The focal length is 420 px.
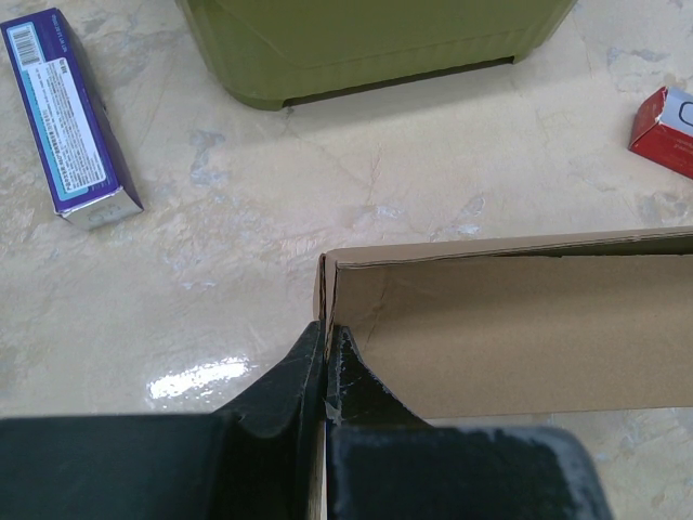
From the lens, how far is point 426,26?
0.32 metres

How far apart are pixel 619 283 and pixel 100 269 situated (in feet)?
1.14

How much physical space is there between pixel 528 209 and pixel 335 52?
21.2 centimetres

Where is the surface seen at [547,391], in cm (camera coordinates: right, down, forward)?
(7.4, 4.9, 16.0)

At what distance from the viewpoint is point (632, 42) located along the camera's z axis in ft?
1.45

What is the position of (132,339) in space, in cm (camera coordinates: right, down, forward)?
(-16.7, 5.8, 31.7)

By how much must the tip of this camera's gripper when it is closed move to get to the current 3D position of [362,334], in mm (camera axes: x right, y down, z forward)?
(11, 1, 4)

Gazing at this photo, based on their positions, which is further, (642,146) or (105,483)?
(642,146)

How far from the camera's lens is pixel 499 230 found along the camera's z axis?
368 millimetres

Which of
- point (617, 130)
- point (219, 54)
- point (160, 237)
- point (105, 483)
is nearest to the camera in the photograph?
point (105, 483)

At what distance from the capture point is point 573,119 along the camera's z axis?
0.41m

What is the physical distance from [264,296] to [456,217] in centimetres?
17.6

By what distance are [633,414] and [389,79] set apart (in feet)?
1.18

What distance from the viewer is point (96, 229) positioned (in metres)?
0.34

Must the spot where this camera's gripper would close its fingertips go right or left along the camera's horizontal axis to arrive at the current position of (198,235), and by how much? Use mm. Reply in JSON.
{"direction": "left", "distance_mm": 119}

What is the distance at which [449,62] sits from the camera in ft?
1.24

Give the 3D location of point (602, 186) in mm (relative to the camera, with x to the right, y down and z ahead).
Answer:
(231, -71, 388)

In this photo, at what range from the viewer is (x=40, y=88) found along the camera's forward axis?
32.9 centimetres

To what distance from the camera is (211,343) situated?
32.1 cm

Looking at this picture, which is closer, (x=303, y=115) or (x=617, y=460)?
(x=617, y=460)

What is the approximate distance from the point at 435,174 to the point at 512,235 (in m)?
0.09

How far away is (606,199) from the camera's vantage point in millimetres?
384

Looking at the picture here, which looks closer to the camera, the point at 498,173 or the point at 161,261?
the point at 161,261

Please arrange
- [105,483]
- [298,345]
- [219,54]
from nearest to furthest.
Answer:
[105,483]
[298,345]
[219,54]

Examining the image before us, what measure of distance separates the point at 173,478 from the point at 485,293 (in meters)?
0.15

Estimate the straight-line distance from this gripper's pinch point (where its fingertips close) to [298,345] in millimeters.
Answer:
29

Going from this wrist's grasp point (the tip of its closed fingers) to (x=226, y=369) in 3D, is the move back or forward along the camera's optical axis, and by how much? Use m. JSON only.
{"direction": "forward", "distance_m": 0.168}
